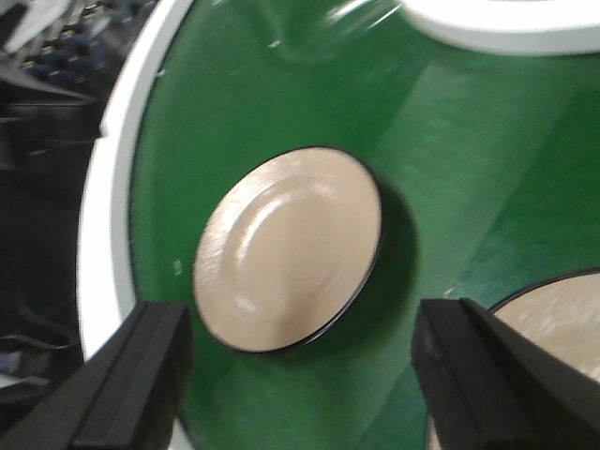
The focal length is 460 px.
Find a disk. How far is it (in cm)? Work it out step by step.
Location: (287, 248)
Opposite edges: (217, 337), (357, 162)
Size in pixels = sqrt((357 - 217)^2 + (337 - 162)^2) = 224 px
True size ≈ 21.2 cm
Depth = focal length * true size / size in pixels = 460 * 21.2 / 224 = 43.5 cm
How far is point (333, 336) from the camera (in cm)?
41.3
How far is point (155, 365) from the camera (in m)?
0.093
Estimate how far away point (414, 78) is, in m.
0.528
